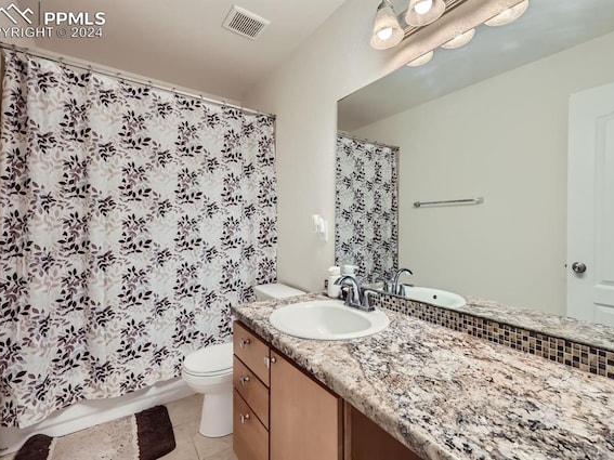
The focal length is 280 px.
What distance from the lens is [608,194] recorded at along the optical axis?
29.3 inches

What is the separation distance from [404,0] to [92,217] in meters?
1.98

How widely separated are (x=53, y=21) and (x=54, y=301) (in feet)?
5.48

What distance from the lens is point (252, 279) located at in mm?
2268

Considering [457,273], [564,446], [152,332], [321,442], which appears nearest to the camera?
[564,446]

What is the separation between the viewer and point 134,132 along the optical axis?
183 cm

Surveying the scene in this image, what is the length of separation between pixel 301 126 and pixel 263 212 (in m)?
0.74

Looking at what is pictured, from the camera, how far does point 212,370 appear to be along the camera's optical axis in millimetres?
1591

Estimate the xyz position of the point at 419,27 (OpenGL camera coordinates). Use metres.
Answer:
(0.49, 0.89, -1.22)

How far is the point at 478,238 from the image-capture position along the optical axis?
1065mm

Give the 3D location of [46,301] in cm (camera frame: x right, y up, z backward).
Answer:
(-140, -39, -157)

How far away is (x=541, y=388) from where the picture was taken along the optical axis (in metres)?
0.66

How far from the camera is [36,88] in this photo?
155 centimetres

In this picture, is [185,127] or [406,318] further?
[185,127]

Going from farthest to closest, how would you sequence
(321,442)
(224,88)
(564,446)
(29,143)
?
1. (224,88)
2. (29,143)
3. (321,442)
4. (564,446)

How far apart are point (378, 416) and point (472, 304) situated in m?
0.66

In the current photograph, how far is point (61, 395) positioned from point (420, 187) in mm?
2225

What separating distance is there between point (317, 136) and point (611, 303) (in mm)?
1559

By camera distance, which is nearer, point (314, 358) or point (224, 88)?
point (314, 358)

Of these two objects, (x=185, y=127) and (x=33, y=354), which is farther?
(x=185, y=127)

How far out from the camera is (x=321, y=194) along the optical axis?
1.82 metres

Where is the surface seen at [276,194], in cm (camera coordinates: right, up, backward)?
(-25, 30, -235)

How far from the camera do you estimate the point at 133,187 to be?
182 cm
